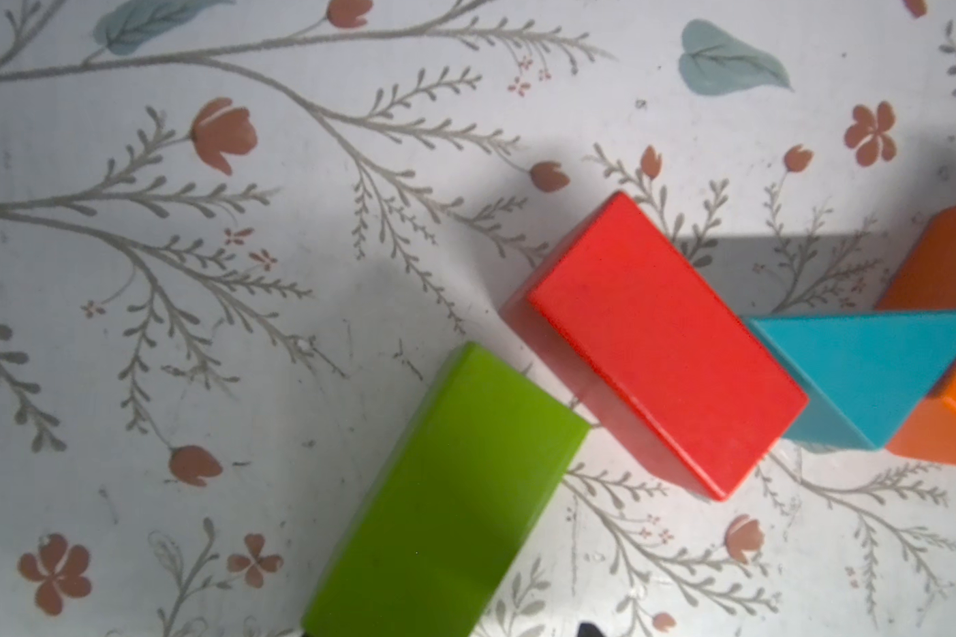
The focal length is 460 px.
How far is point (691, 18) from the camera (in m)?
0.121
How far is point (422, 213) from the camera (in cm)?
11.5
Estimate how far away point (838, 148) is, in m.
0.125
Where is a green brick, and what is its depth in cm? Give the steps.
Position in the image: (478, 462)
Endpoints: (376, 480), (512, 559)
Size in pixels = sqrt((512 - 376)^2 + (559 - 480)^2) = 157 px
Real size: about 3.0 cm
Depth = focal length * real size / size in pixels = 460 * 3.0 / 157 = 8.8 cm
